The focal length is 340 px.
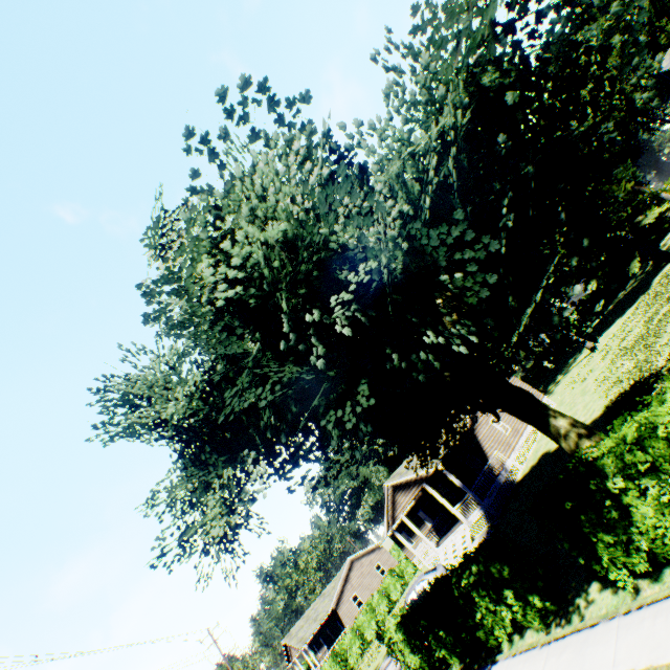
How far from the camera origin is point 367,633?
31578 millimetres

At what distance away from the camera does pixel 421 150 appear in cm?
628

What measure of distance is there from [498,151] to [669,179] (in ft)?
113

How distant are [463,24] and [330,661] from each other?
41687 millimetres

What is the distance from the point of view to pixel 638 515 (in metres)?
5.98

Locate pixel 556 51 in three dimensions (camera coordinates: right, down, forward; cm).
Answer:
(325, -416, 492)

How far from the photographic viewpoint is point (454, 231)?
4.45 meters

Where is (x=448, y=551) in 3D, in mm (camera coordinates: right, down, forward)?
(8190, 15588, 24156)

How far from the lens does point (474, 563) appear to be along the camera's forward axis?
9.36 meters

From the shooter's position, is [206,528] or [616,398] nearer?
[206,528]

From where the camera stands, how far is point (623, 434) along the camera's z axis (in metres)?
5.95

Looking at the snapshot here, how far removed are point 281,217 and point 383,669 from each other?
88.9 feet

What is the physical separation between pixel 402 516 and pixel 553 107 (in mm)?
28545

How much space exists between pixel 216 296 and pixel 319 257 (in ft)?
7.26

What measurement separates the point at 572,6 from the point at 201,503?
10798mm

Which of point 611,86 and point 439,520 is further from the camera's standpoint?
point 439,520

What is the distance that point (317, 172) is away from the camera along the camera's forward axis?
5.98 meters

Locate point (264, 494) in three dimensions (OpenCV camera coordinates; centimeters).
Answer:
(-141, 320, 671)

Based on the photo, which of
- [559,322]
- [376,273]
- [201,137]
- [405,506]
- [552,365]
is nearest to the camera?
[376,273]

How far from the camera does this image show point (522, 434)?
26500 mm

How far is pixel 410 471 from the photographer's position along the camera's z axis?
24547 millimetres

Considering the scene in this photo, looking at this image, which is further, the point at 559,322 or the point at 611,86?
the point at 559,322

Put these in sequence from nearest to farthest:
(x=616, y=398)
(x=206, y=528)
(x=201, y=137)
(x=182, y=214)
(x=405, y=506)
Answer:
1. (x=182, y=214)
2. (x=206, y=528)
3. (x=201, y=137)
4. (x=616, y=398)
5. (x=405, y=506)
